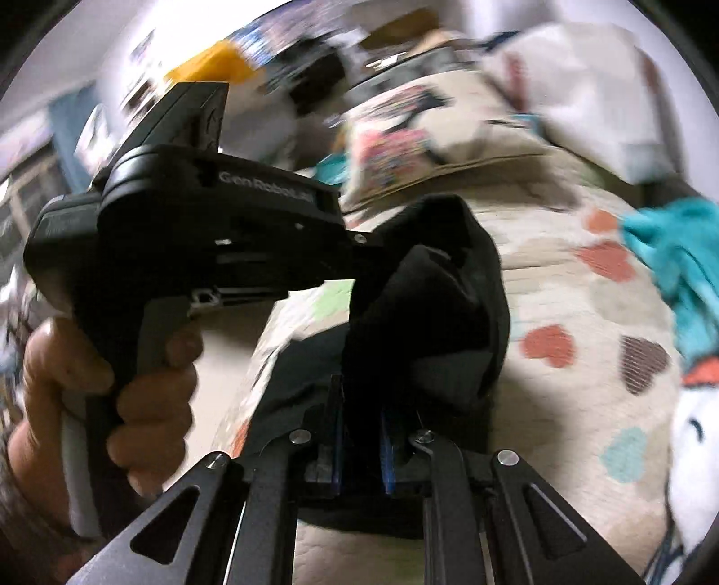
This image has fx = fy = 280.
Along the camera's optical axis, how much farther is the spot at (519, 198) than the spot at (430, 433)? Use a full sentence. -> With the spot at (430, 433) set to zero depth, the spot at (519, 198) sits at 311 millimetres.
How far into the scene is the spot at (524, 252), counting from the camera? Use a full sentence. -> The camera is separated from the spot at (524, 252) by 322 millimetres.
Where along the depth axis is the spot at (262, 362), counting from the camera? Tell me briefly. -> The spot at (262, 362) sits 347 millimetres from the camera.
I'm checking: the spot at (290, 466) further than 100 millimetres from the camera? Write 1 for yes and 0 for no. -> 0
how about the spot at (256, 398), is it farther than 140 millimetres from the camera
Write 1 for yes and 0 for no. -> 1
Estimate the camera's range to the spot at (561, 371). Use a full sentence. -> The spot at (561, 371) appears at a camera distance of 208 millimetres.
